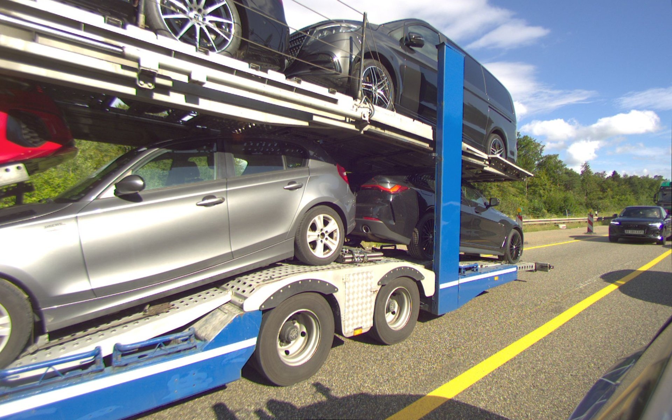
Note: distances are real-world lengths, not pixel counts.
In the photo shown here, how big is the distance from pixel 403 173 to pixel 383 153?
1.34m

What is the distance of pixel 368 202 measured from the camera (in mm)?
4614

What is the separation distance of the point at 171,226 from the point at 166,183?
0.35m

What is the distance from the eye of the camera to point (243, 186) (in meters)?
3.03

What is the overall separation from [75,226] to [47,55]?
1.00 m

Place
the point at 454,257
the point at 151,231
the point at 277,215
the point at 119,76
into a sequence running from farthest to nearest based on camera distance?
the point at 454,257, the point at 277,215, the point at 151,231, the point at 119,76

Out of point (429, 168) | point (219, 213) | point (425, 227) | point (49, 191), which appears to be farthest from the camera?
point (429, 168)

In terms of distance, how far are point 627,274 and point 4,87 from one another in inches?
404

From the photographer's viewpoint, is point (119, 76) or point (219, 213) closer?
point (119, 76)

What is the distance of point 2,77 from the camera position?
2.19 meters

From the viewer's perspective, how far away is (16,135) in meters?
2.11

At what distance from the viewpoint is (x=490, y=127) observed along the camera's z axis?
586cm

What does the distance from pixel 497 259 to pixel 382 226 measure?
293 cm

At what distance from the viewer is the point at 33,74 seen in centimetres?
203

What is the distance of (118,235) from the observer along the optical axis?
95.6 inches

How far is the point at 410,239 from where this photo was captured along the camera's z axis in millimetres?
4604

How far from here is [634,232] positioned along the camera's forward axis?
14.9 meters

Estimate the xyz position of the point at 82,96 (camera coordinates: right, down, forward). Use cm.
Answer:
(-191, -81, 266)

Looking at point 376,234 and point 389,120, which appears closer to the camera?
point 389,120

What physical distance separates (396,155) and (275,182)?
348cm

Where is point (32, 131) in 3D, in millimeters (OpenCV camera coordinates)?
(-1876, -452, 2181)

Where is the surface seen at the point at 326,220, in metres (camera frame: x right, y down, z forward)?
(-0.05, 0.15, 3.64)
